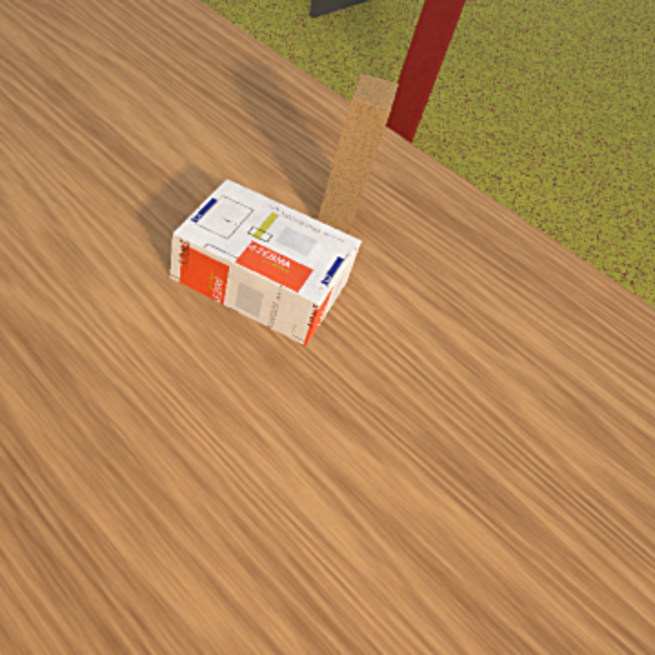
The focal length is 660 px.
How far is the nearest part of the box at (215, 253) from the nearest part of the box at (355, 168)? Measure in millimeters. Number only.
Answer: 63
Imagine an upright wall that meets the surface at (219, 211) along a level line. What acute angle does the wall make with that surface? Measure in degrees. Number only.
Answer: 90
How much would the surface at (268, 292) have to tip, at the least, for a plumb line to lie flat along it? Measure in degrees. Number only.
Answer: 1
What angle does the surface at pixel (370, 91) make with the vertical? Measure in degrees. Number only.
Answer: 90
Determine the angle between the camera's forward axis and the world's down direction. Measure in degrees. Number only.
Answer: 42
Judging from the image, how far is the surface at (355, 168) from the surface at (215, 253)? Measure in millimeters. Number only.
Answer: 185
